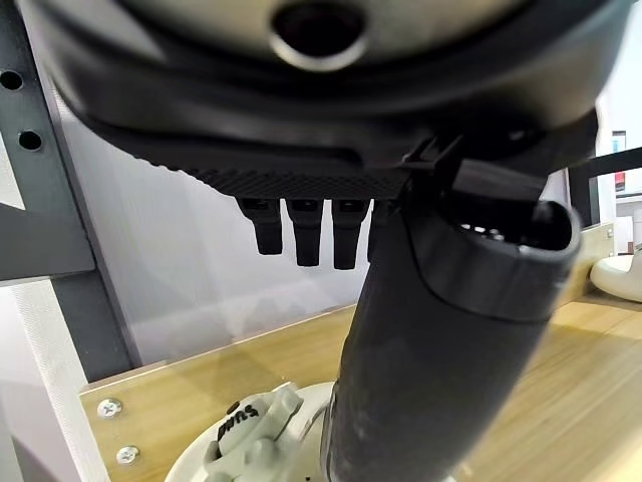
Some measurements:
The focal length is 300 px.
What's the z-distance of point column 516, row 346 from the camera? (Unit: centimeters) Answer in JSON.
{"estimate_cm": 5.8}
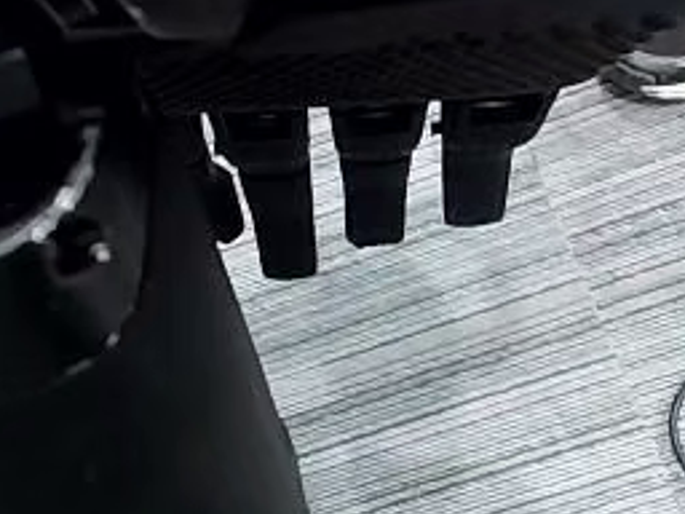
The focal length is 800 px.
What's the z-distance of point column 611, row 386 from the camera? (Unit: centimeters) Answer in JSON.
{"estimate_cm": 57.6}
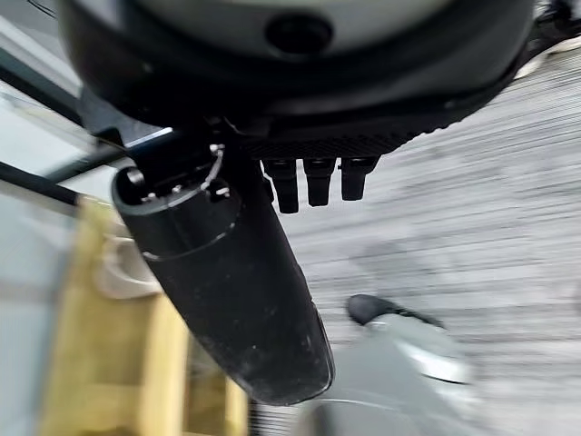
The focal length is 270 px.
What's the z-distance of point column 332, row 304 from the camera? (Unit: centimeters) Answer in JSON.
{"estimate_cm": 64.6}
